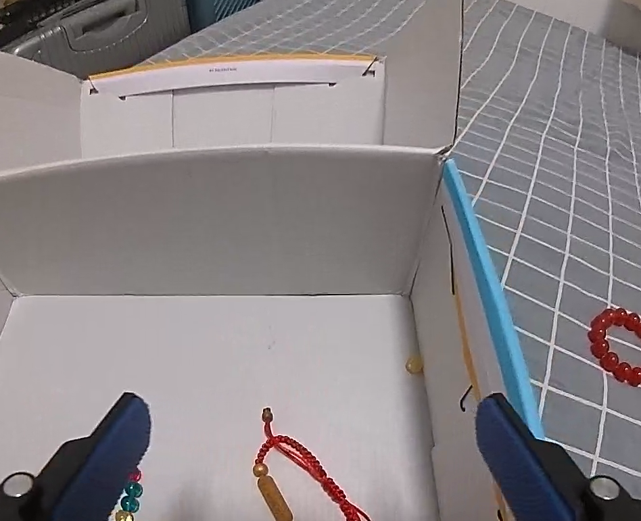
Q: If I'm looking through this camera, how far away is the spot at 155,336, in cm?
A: I'd say 26.9 centimeters.
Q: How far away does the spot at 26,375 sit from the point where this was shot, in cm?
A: Estimated at 24.2 centimeters.
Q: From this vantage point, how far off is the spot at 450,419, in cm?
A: Roughly 19.1 centimeters from the viewpoint.
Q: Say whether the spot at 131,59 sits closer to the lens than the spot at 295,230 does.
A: No
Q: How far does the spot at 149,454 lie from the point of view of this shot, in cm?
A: Its depth is about 21.4 centimeters.
